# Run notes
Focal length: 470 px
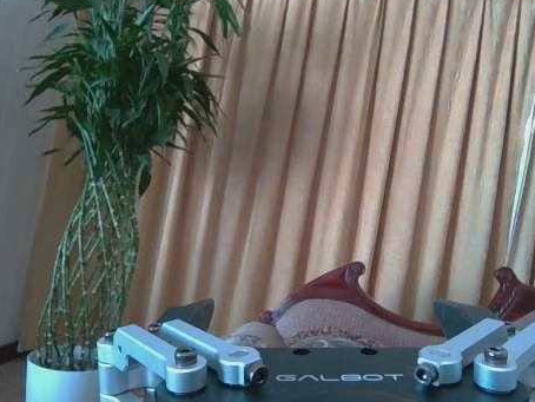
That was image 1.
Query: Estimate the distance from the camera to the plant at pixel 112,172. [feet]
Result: 6.1 feet
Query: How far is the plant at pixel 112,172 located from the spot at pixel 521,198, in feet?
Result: 6.1 feet
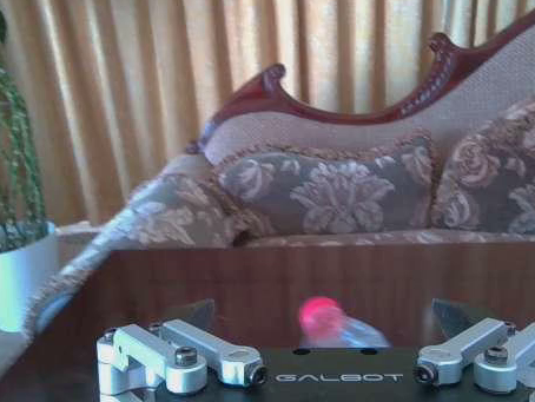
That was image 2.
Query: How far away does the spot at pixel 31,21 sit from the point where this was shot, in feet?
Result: 7.1 feet
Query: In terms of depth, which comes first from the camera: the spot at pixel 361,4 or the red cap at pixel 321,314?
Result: The red cap at pixel 321,314
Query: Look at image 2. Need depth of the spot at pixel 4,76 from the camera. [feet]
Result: 5.3 feet
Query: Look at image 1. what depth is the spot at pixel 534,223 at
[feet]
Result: 7.0 feet
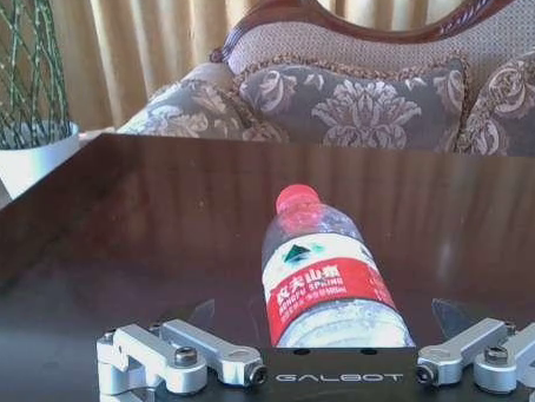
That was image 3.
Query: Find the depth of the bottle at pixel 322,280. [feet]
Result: 0.7 feet
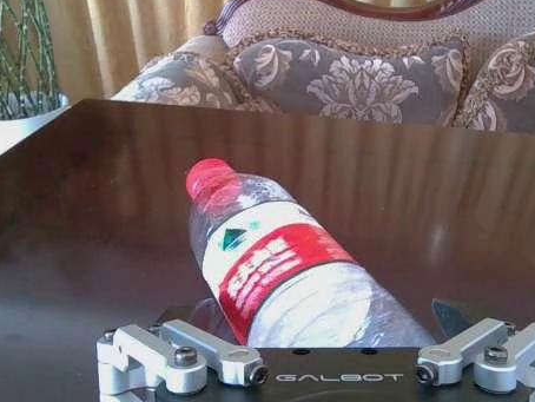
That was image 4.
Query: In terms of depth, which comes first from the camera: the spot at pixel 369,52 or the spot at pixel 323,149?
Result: The spot at pixel 323,149
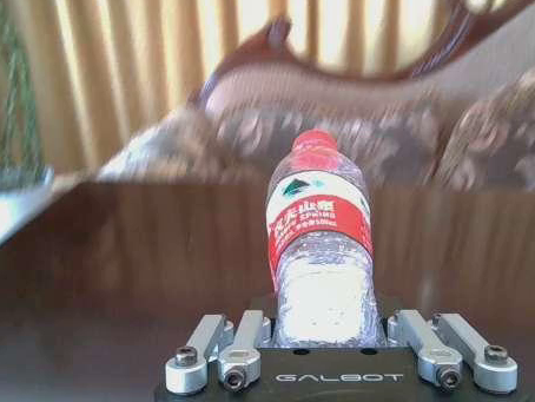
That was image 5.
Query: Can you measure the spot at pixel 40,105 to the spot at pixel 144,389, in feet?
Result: 7.8 feet
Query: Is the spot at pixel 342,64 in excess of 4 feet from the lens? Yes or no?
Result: Yes
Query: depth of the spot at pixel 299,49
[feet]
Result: 6.8 feet
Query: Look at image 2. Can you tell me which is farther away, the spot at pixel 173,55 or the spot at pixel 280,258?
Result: The spot at pixel 173,55
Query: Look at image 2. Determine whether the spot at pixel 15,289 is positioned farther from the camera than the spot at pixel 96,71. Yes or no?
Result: No
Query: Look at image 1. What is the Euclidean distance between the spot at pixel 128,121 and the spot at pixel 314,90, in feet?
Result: 3.4 feet
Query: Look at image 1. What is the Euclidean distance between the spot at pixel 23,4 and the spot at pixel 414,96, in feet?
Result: 6.5 feet
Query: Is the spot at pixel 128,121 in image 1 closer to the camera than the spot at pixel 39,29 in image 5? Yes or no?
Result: Yes
